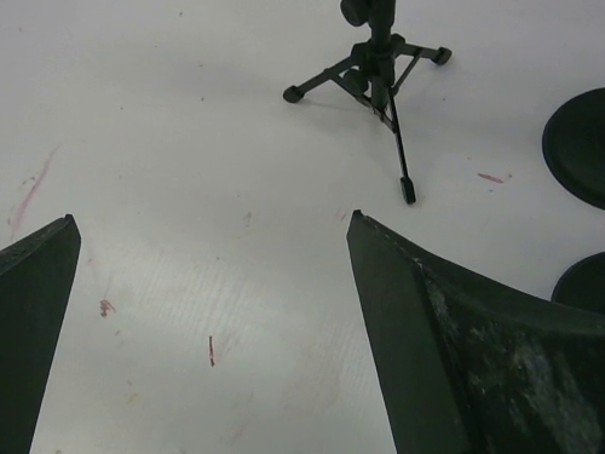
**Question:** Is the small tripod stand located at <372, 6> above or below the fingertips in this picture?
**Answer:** above

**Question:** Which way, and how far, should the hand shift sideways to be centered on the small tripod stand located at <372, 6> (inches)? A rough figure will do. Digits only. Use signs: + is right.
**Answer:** +4

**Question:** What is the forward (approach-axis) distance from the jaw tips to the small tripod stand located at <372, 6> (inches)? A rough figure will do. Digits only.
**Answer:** 8

